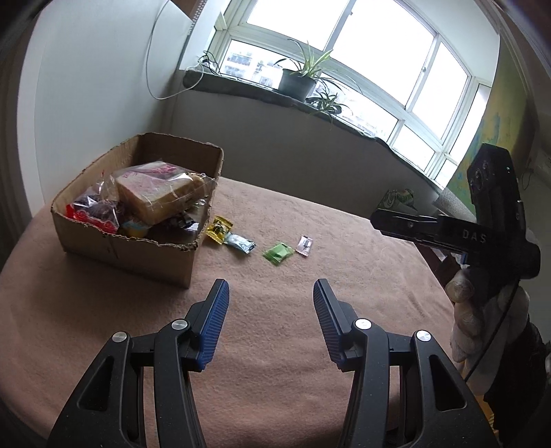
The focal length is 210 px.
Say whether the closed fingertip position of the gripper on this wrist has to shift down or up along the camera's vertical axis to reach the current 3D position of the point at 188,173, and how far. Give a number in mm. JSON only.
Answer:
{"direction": "up", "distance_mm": 100}

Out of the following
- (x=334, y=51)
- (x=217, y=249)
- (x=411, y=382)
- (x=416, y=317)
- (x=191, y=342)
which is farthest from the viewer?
(x=334, y=51)

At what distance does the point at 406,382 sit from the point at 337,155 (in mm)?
918

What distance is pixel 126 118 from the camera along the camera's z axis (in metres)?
0.387

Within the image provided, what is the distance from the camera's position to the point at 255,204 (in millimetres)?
374

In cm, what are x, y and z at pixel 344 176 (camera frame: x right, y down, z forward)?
(33.9, -24.6, 92.5)

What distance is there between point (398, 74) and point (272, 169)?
1592mm

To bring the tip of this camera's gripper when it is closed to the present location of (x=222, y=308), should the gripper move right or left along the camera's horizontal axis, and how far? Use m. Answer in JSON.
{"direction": "left", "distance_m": 0.026}

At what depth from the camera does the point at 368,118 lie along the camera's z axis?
1.492 metres

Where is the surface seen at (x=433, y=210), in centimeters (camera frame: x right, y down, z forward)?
(109.9, -12.8, 113.3)

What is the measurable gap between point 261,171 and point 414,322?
76.3 centimetres

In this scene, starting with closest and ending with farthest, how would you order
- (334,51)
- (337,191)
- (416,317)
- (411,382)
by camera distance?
(411,382)
(416,317)
(337,191)
(334,51)

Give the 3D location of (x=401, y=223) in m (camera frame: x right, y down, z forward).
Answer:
(0.108, -0.004, 0.152)

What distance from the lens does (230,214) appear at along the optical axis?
324 mm

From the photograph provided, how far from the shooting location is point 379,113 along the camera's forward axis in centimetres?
145.4

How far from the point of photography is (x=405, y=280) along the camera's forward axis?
368 mm

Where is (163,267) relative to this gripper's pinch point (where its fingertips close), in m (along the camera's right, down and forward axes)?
(-0.097, 0.000, 0.041)

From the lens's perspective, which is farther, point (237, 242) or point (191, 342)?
point (237, 242)

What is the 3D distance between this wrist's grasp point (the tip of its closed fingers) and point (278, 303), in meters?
0.109

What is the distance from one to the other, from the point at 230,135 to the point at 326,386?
0.809 meters

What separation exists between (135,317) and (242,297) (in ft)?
0.370

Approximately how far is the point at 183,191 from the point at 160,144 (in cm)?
19.6

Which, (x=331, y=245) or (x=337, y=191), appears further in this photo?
(x=337, y=191)

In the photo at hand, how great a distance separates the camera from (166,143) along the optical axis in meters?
0.334

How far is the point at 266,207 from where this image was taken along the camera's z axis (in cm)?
37.9

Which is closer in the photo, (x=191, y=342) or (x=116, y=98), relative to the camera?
(x=191, y=342)

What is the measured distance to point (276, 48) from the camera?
107.3 centimetres
